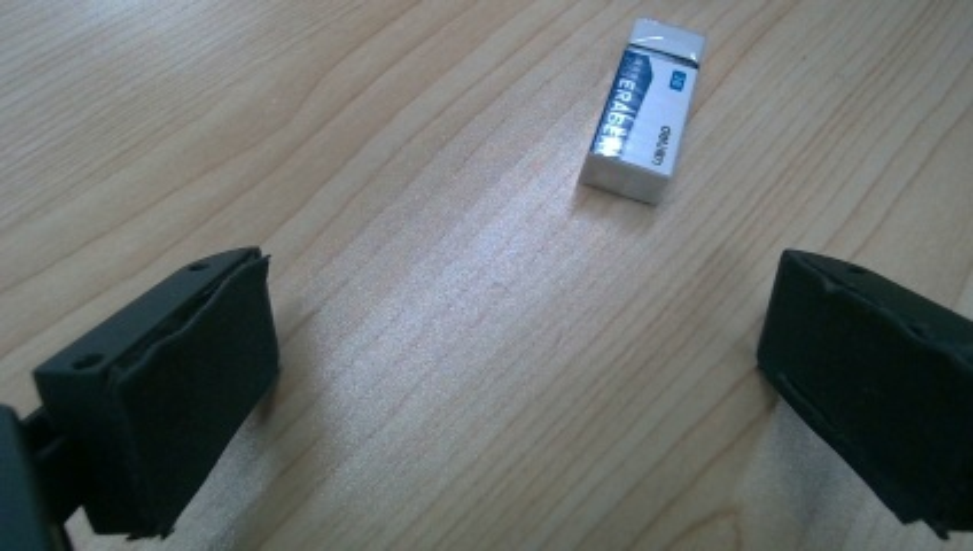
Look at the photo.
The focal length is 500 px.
Prompt: Do you know how wide the eraser located at (643, 109) is? Reply in plain English.
Response: That'd be about 17 millimeters.

Prompt: Estimate depth: the eraser located at (643, 109). Reply in plain English.
Response: Approximately 106 millimeters.

